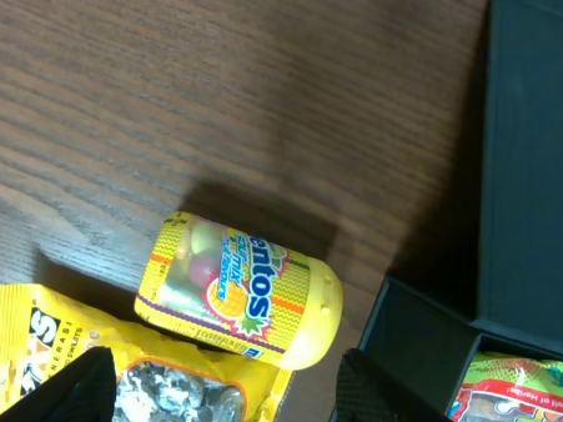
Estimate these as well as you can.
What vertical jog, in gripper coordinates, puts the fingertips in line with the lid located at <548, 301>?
Down: 28 mm
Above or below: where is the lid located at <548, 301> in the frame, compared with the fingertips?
Above
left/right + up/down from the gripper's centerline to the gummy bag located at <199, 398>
Left: 12 mm, down: 103 mm
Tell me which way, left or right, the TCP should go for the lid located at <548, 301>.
Right
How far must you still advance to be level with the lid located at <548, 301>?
Roughly 64 mm
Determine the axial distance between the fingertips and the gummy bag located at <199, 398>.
Roughly 80 mm
